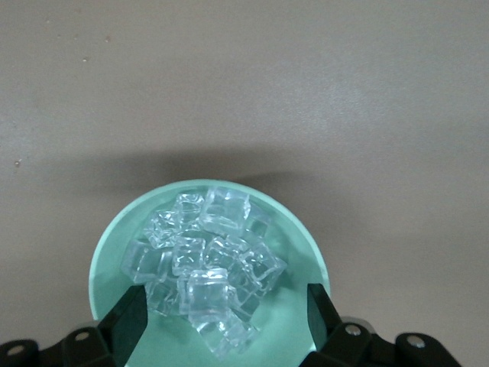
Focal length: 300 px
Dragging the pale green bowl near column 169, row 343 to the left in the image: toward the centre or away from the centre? away from the centre
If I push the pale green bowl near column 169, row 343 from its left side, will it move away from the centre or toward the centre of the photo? toward the centre
